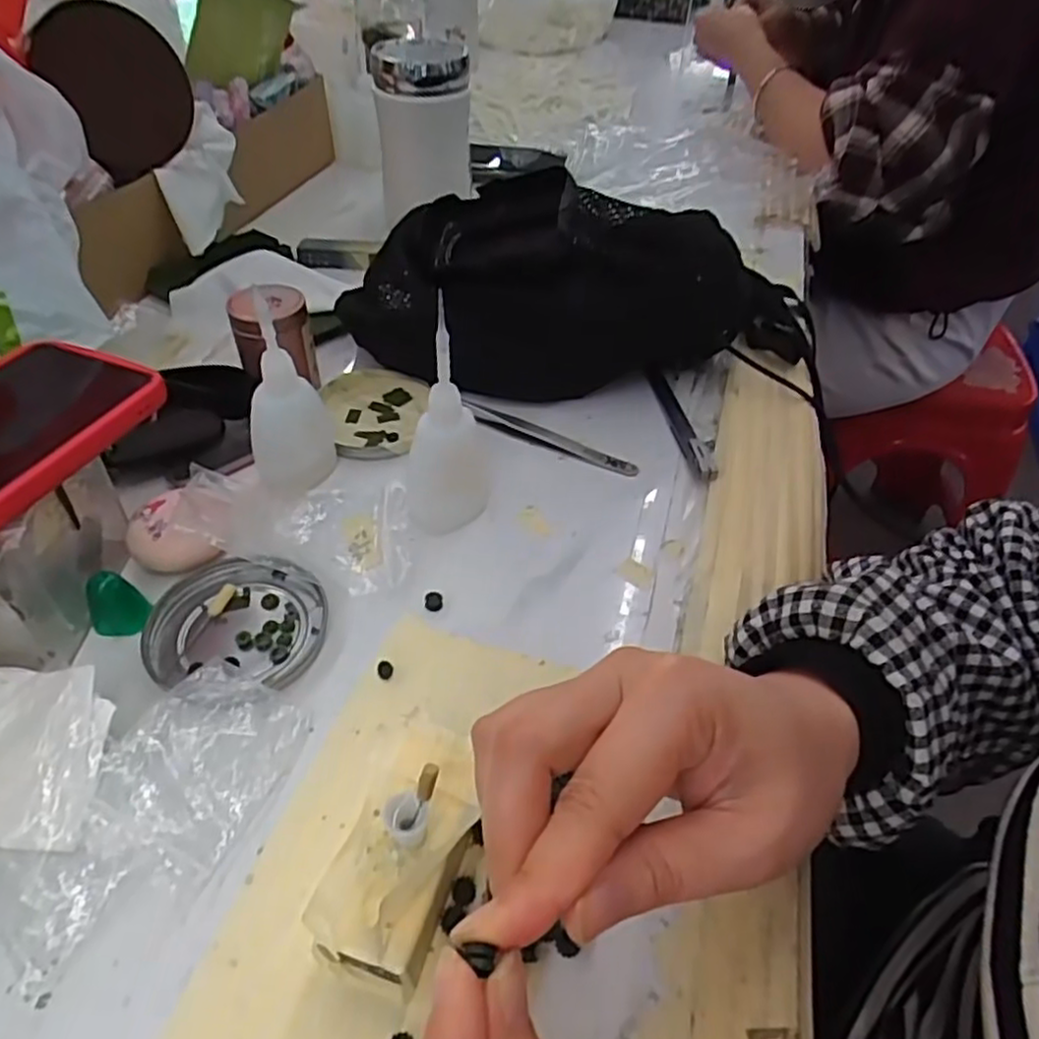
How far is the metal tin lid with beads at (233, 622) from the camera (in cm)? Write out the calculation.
Endpoints: (142, 630), (327, 629)
Actual size ≈ 8.6 cm
Size in the image = √((327 − 142)² + (630 − 629)²) = 185 px
Focal length ≈ 710 px
Depth = focal length × actual size ÷ size in the image = 710 × 8.6 ÷ 185 = 33.0 cm
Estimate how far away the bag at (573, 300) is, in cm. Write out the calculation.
Endpoints: (340, 321), (740, 252)
Actual size ≈ 25.3 cm
Size in the image = √((740 − 340)² + (321 − 252)²) = 406 px
Depth = focal length × actual size ÷ size in the image = 710 × 25.3 ÷ 406 = 44.2 cm
